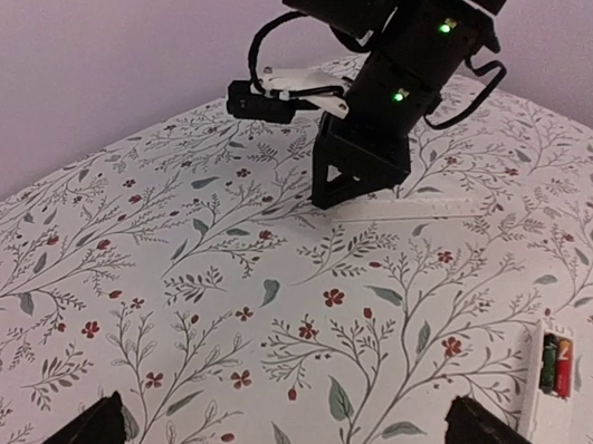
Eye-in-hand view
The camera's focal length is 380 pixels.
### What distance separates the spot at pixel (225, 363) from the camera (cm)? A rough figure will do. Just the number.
25

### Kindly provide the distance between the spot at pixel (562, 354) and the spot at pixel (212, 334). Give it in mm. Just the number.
247

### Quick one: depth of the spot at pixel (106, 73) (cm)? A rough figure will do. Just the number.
48

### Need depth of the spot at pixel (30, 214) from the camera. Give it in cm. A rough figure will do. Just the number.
40

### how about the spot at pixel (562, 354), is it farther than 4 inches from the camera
yes

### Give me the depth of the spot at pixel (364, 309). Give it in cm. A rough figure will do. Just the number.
27

